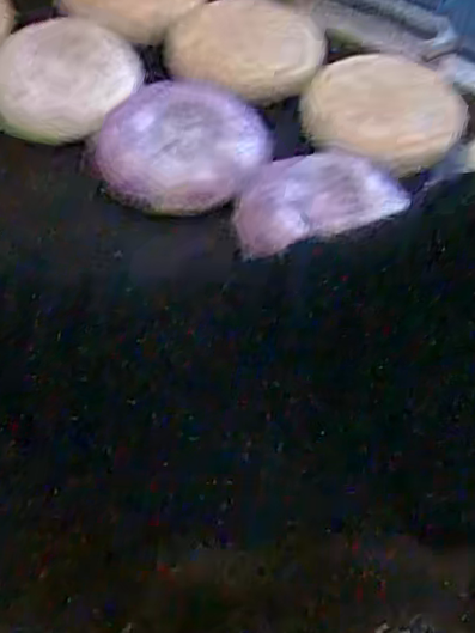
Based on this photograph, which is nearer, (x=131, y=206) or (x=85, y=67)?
(x=131, y=206)

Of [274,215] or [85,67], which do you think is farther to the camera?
[85,67]

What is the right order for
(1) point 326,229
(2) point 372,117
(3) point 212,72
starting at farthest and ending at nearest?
(3) point 212,72, (2) point 372,117, (1) point 326,229

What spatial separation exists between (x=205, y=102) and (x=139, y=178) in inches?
3.04

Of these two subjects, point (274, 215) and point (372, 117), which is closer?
point (274, 215)

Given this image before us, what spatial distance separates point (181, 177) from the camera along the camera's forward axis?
1.653 feet

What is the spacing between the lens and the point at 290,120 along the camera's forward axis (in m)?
0.538

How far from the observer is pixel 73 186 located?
20.26 inches

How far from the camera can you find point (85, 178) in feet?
1.681

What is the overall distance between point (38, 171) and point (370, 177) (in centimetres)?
21.3

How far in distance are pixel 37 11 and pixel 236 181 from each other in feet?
0.730

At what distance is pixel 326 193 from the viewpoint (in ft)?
1.637

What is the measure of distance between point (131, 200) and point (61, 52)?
14.3 centimetres

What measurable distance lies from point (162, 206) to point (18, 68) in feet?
0.498

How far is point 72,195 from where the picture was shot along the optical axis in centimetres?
51.3

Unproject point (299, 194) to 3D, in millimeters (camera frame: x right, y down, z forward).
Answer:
(38, -75, 499)

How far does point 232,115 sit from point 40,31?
160 mm

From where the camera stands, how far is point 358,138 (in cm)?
53.5

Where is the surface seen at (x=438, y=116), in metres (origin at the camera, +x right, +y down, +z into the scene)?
(0.135, -0.134, 0.549)

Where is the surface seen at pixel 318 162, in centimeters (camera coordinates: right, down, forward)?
(5.2, -9.8, 51.6)

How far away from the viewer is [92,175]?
20.43 inches

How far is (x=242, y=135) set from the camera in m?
0.524

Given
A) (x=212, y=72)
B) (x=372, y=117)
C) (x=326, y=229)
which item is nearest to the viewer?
(x=326, y=229)
